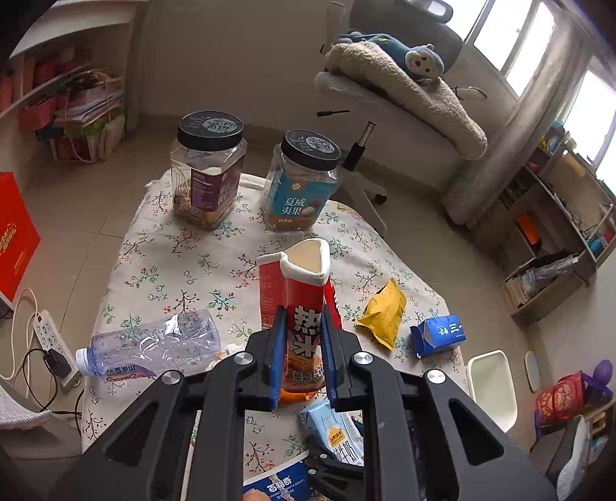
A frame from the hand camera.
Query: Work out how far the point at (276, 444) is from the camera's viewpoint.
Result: 20.9 cm
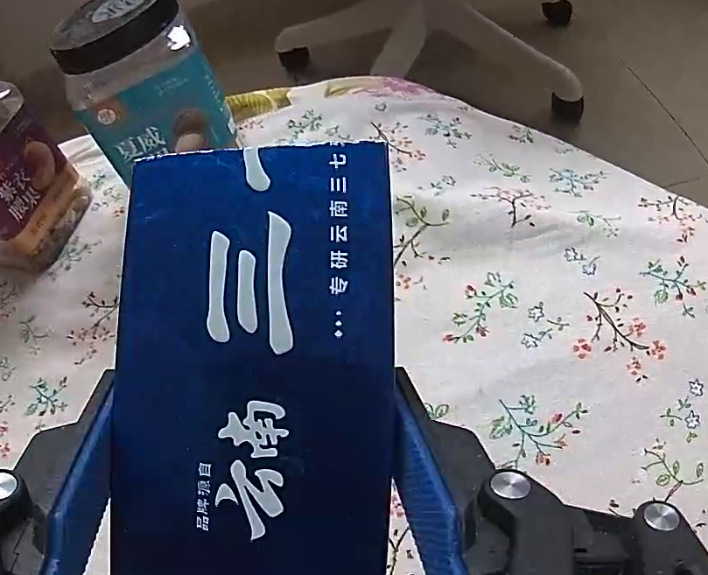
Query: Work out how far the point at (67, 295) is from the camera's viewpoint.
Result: 36.3 cm
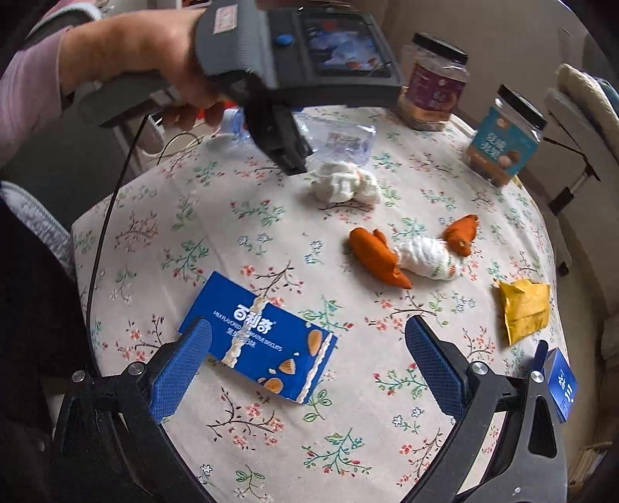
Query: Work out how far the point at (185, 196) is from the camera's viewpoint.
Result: 22.4 cm
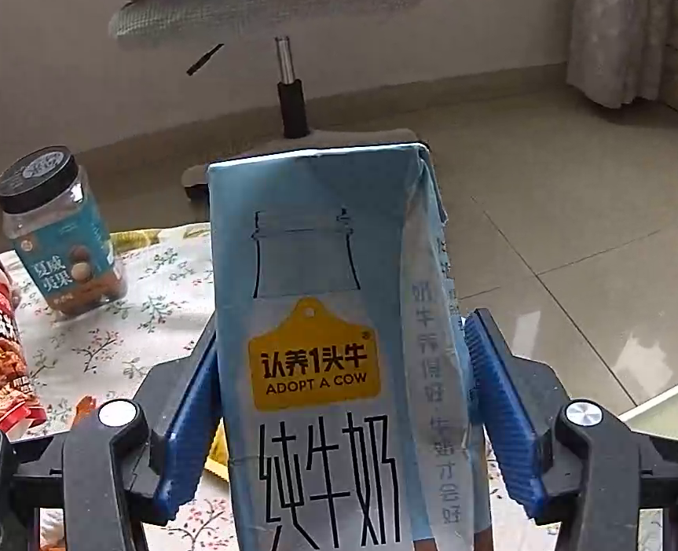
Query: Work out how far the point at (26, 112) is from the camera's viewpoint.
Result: 111.7 cm
